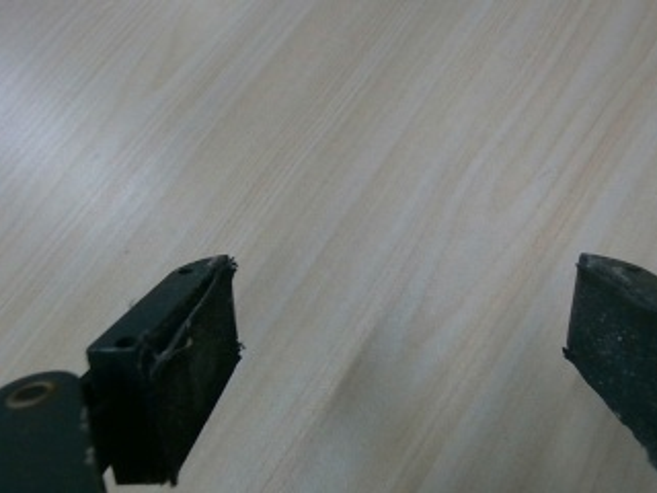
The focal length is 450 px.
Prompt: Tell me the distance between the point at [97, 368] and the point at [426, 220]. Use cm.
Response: 9.8 cm

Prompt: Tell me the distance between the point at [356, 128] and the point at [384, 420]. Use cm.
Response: 10.1 cm

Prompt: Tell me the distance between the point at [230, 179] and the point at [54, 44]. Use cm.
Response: 18.5 cm

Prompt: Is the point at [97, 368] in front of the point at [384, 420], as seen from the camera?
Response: yes

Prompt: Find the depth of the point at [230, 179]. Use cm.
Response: 17.6 cm

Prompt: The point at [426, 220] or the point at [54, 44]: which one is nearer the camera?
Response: the point at [426, 220]

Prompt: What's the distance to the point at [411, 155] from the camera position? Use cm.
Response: 14.9 cm

